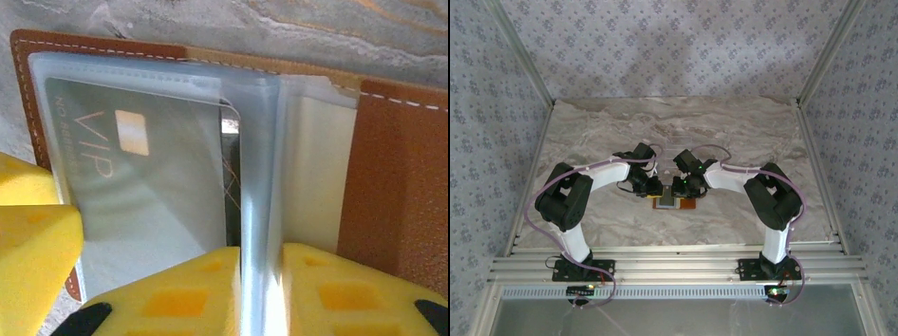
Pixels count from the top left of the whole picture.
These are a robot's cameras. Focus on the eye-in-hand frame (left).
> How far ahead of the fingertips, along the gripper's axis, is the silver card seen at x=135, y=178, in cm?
1.1 centimeters
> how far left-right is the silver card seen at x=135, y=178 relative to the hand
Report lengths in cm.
3.3 centimeters left
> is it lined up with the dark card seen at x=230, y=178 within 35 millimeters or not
Yep
